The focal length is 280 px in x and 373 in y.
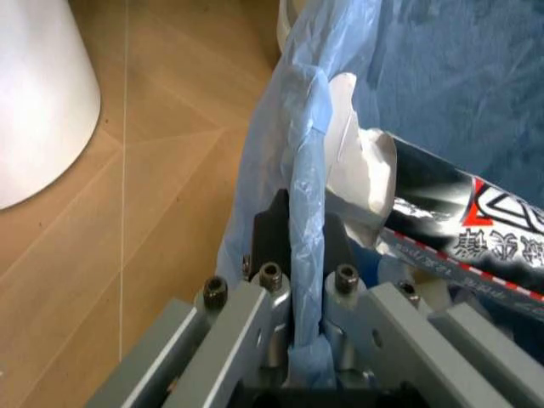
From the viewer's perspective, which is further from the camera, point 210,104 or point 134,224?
point 210,104

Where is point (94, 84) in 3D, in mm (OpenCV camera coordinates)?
(-354, -183, 555)

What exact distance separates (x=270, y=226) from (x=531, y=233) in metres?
0.098

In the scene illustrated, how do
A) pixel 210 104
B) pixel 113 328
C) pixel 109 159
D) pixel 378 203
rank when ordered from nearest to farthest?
pixel 378 203 < pixel 113 328 < pixel 109 159 < pixel 210 104

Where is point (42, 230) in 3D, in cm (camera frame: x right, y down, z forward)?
(-38.3, 3.2, 46.2)

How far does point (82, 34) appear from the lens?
66.9 centimetres

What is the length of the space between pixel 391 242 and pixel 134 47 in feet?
2.413

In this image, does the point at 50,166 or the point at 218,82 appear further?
the point at 218,82

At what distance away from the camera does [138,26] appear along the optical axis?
27.59 inches

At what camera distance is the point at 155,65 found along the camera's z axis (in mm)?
648

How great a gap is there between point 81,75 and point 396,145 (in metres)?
0.572

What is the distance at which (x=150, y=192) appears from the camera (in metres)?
0.509

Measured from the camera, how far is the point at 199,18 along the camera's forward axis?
735 millimetres

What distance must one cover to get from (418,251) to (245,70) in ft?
2.046

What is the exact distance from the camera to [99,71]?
0.623 meters

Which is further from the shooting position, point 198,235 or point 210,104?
point 210,104

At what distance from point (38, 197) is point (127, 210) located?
15.7 centimetres

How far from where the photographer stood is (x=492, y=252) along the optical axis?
4.10 inches

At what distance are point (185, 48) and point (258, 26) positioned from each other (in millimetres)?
200

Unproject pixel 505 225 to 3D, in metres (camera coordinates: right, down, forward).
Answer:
(0.089, 0.006, 0.103)

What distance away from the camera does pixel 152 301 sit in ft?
1.414

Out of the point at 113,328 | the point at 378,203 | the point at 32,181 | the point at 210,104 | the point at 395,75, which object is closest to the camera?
the point at 378,203

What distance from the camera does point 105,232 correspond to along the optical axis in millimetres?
471
